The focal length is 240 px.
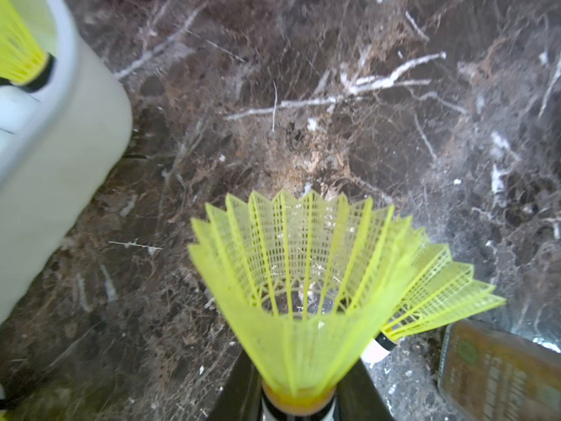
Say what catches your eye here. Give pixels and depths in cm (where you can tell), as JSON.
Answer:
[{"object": "neon yellow-green shuttlecock", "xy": [298, 291]}, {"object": "table", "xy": [437, 127], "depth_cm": 16.7}]

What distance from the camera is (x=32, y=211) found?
0.126m

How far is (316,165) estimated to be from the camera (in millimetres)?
166

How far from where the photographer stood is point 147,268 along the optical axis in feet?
0.530

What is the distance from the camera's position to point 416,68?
17.2cm

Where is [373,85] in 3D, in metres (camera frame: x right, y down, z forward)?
(0.070, -0.088, 0.172)

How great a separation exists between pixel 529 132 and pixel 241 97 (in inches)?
8.63

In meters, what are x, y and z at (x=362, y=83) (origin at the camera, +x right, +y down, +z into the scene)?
(0.062, -0.089, 0.172)

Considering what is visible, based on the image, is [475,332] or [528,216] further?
[528,216]

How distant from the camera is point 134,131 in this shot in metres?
0.172

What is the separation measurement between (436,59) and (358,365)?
0.682 ft

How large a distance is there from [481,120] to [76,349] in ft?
1.038

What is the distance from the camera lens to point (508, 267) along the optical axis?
156 mm

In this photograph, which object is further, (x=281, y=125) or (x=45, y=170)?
(x=281, y=125)

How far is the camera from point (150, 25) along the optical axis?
0.592ft

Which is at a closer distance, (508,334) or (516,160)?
(508,334)

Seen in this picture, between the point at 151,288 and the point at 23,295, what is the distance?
74 millimetres

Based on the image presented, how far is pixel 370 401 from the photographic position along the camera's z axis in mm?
60
